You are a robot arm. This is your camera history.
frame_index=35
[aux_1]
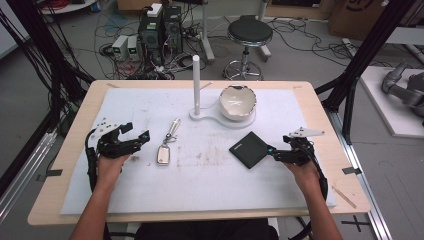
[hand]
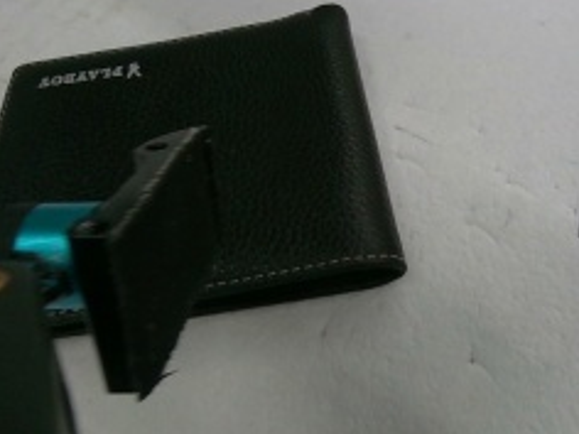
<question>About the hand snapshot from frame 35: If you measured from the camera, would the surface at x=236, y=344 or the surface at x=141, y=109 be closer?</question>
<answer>surface at x=236, y=344</answer>
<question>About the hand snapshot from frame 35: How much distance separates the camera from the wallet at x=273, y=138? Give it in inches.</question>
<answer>6.0</answer>
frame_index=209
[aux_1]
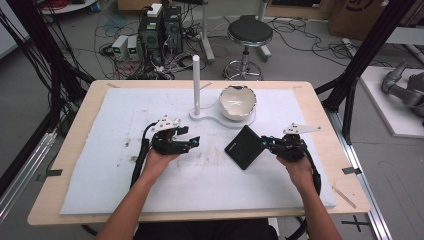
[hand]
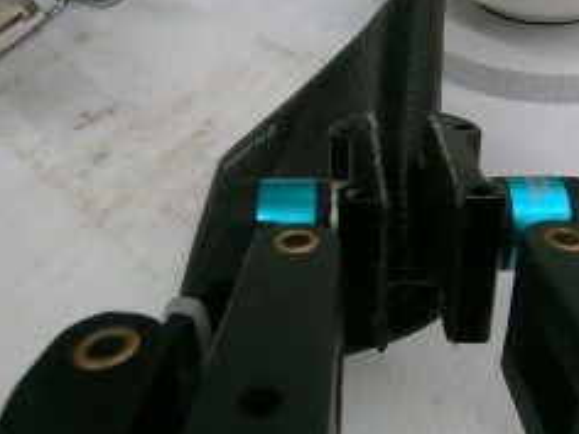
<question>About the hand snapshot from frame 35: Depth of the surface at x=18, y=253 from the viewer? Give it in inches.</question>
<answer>3.3</answer>
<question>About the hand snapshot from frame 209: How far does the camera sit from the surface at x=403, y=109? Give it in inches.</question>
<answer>4.6</answer>
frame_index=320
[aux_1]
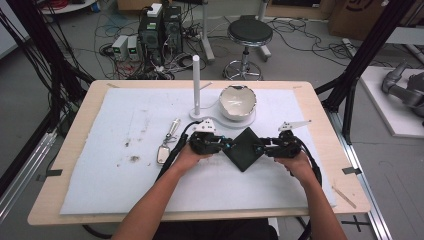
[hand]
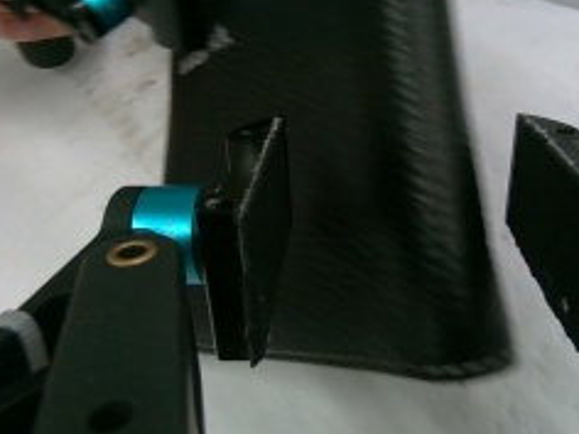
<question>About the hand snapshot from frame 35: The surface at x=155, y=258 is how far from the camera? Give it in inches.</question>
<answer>3.3</answer>
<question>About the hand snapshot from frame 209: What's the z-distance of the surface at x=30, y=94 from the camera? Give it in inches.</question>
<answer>11.6</answer>
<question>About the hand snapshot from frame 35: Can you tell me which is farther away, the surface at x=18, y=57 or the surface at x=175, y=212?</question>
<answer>surface at x=18, y=57</answer>
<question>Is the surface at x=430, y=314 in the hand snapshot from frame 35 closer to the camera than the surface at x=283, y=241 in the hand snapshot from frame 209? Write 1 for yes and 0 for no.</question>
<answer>0</answer>
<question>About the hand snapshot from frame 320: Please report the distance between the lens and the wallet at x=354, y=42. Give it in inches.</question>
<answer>4.4</answer>
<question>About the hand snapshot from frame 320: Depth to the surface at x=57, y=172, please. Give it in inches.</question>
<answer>9.0</answer>
